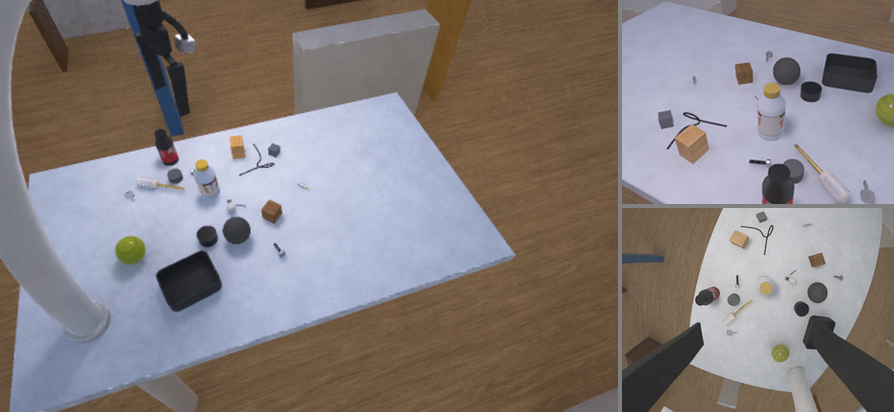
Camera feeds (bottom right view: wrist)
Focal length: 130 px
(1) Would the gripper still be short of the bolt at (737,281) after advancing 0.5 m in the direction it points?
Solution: no
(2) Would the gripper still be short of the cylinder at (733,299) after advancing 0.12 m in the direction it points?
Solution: yes
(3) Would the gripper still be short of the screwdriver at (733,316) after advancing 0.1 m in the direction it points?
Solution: yes
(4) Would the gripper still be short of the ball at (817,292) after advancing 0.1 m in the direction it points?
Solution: yes
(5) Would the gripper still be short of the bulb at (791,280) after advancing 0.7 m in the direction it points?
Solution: no
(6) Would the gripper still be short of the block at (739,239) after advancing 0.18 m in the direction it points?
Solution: yes
